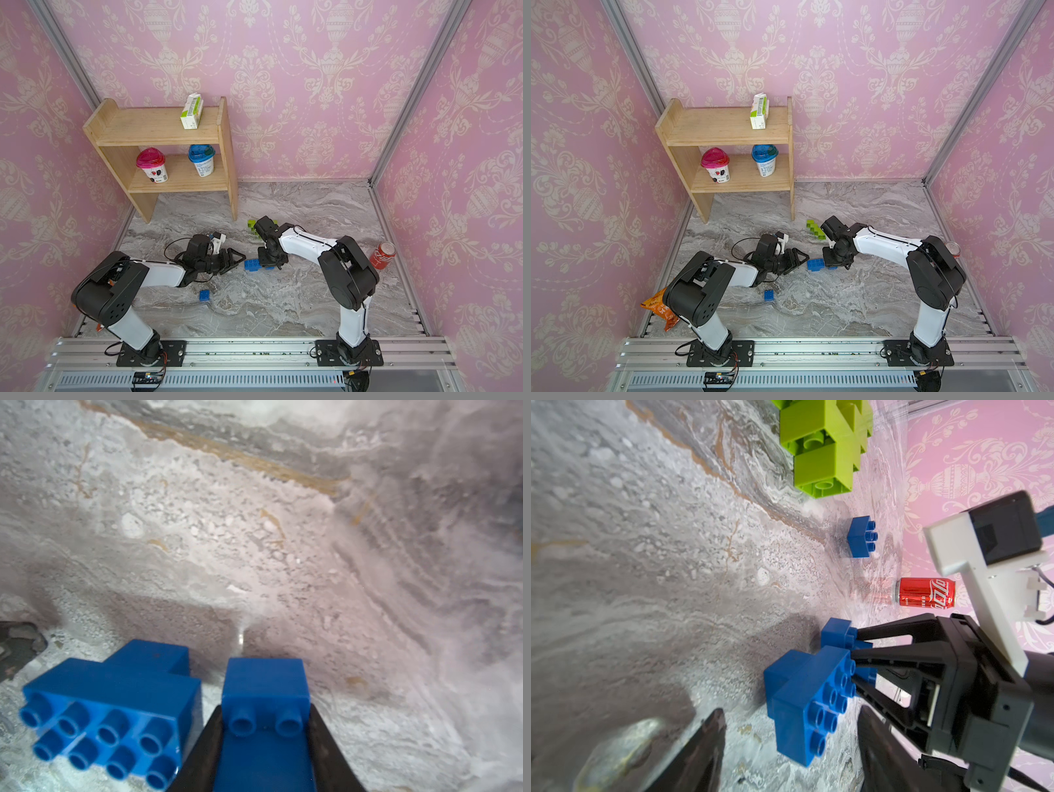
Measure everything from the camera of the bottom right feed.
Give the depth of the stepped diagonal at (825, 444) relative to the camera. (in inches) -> 5.5 in.
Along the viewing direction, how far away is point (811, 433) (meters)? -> 0.127 m.
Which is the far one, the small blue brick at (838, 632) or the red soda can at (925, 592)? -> The red soda can.
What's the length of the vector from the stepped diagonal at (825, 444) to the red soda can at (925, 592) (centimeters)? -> 45.3 cm.
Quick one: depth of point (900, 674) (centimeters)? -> 18.8 cm.
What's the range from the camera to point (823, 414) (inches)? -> 4.7 in.
